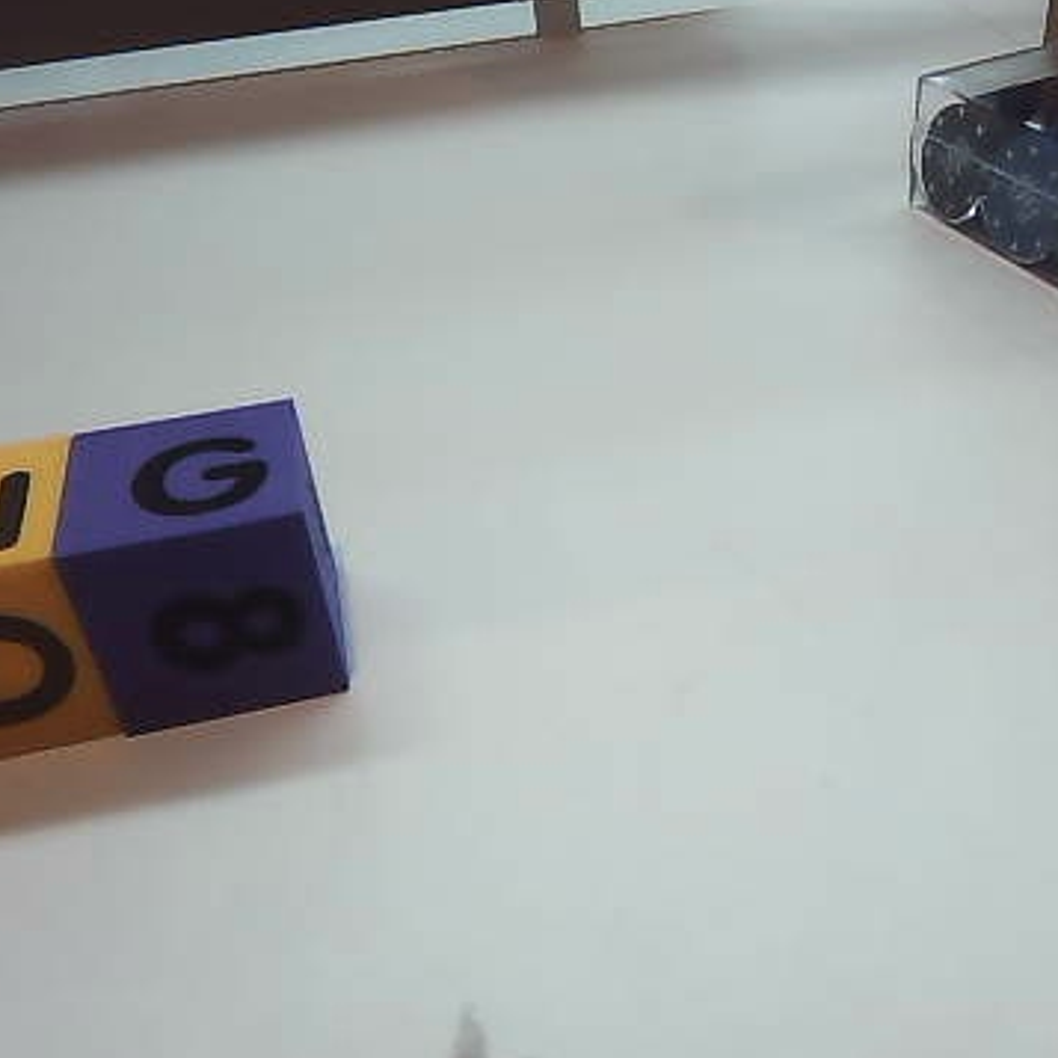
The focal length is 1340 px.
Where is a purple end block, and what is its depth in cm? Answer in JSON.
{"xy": [194, 567], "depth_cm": 28.3}
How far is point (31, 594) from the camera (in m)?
0.280
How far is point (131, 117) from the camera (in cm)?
66.0
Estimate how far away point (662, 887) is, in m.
0.262
